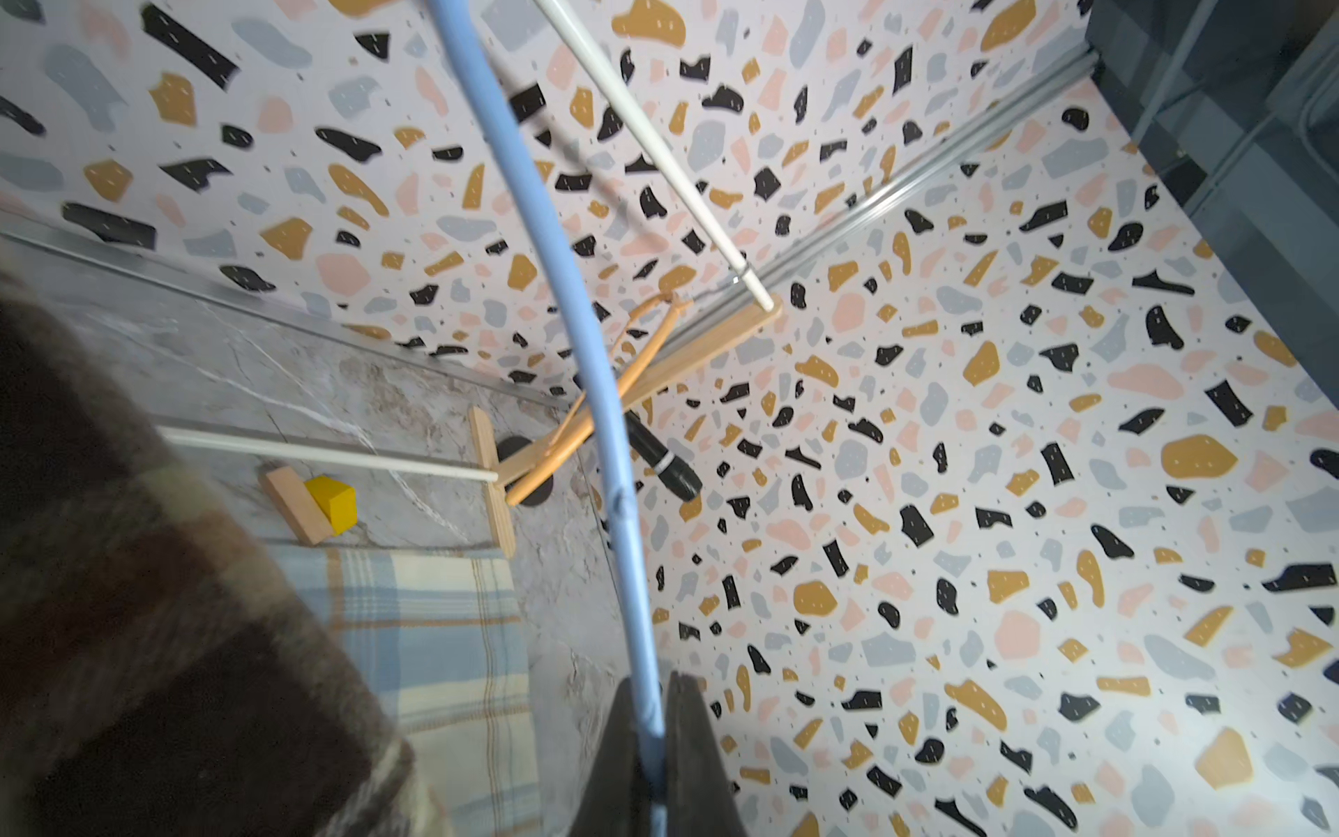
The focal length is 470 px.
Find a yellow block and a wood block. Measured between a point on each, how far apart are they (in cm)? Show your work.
Yellow block: at (337, 501), depth ≈ 45.8 cm
Wood block: at (281, 483), depth ≈ 43.2 cm
Gap across the image ≈ 3.8 cm
Depth gap = 45.8 - 43.2 = 2.6 cm
Distance = √(gap across the image² + depth gap²) = √(3.8² + 2.6²) = 4.6 cm
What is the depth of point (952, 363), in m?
0.69
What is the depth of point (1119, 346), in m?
0.62
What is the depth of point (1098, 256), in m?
0.63
